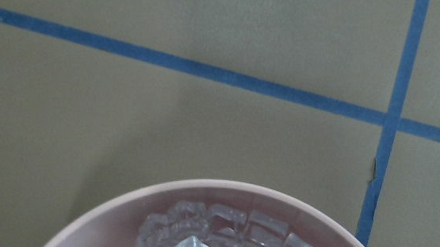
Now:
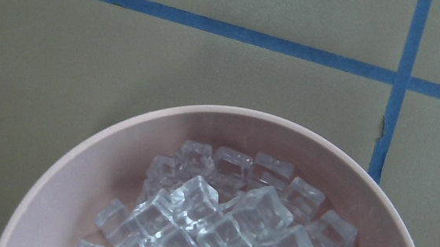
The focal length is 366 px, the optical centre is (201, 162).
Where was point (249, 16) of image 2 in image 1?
[238, 59]
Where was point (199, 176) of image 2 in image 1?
[193, 237]
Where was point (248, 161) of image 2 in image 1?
[242, 216]
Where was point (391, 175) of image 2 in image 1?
[384, 216]
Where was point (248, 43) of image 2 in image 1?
[238, 87]
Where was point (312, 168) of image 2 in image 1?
[307, 229]
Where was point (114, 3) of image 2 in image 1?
[100, 49]
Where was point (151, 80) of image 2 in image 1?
[140, 127]
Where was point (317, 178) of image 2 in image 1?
[312, 237]
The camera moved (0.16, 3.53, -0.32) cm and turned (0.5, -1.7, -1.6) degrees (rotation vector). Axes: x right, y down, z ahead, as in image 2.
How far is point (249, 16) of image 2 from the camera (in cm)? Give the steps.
In image 1: (238, 59)
Lens distortion: small
With the camera's turn undone = (238, 59) rotated by (-0.5, 1.7, 1.6) degrees = (252, 63)
Parallax in y = 63 - 16 = 47 px
Pixels from centre = 63 - 162 = -99 px
Depth = (focal length * move down - pixels from centre * move ahead) / parallax = (366 * 3.53 - (-99) * (-0.32)) / 47 = (1291.98 - 31.68) / 47 = 1260.3 / 47 = 26.8 cm
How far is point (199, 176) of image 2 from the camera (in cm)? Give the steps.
In image 1: (193, 237)
Lens distortion: small
With the camera's turn undone = (193, 237) rotated by (-0.5, 1.7, 1.6) degrees = (202, 240)
Parallax in y = 240 - 176 = 64 px
Pixels from centre = 240 - 162 = 78 px
Depth = (focal length * move down - pixels from centre * move ahead) / parallax = (366 * 3.53 - 78 * (-0.32)) / 64 = (1291.98 - (-24.96)) / 64 = 1316.94 / 64 = 20.6 cm
